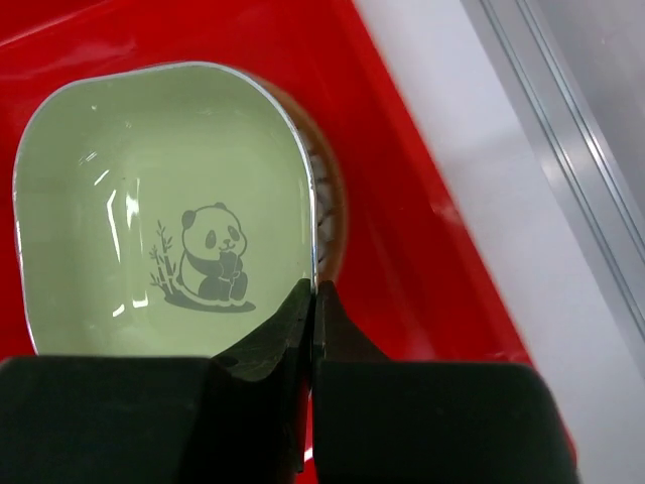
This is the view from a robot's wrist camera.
Could you work out the distance between the spot at pixel [24, 165] and the bin seen at [424, 231]? A rough figure will do. Say it as you would aloud.
Twenty-one centimetres
The green dish seen at [152, 201] — depth? A rough figure will do. Say it as you would aloud.
Seventeen centimetres
Depth of the spot at pixel [471, 162] from the viewer? A rough figure will do. Say it as you would aloud.
Thirty-one centimetres
Find the real distance, not the image one, between the green dish seen at [152, 201] and the spot at pixel [471, 162]. A rough figure will do. Say it as you would aloud.
Twenty-four centimetres
How far do you reckon the spot at pixel [330, 174] is from the spot at pixel [20, 336]? A rough figure will do. Say it as you would aloud.
Twenty-four centimetres
The spot at pixel [478, 342] is how far from the spot at pixel [350, 17]? A rough figure will do. Say it as you would aloud.
Twenty-three centimetres
In this picture, how far from the camera is the spot at pixel [478, 342]? A rough figure will do. Say it as you would aloud.
Twenty-eight centimetres
